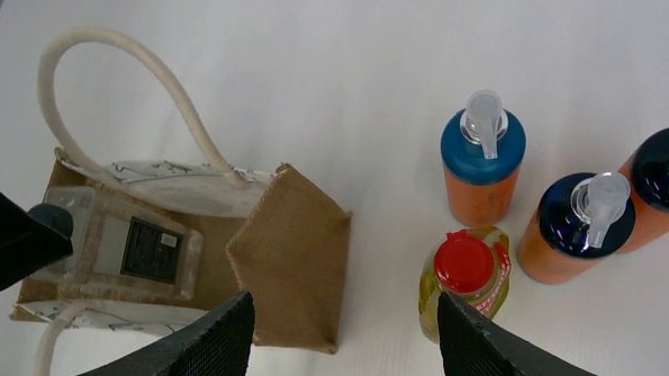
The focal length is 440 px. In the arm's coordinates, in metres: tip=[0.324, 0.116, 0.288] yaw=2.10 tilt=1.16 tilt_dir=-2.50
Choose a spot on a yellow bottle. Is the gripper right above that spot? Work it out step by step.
Yellow bottle: pixel (466, 279)
Where the gripper would land: (419, 339)
Error right in the picture ≈ 0.041 m
Error up in the picture ≈ 0.017 m
Picture right, in the arm's axes = (cos(yaw), sin(yaw)) = (cos(2.10), sin(2.10)) = (-0.505, 0.863)
Picture up, in the arm's axes = (-sin(yaw), cos(yaw)) = (-0.863, -0.505)
Move = error right × picture right + error up × picture up = 0.041 × (-0.505, 0.863) + 0.017 × (-0.863, -0.505) = (-0.035, 0.027) m
New position = tip + move = (0.324, 0.116) + (-0.035, 0.027) = (0.289, 0.143) m
Length of the move = √((-0.035)² + 0.027²) = 0.044 m
Lined up (within 0.02 m)? 0.044 ≥ 0.02, so no
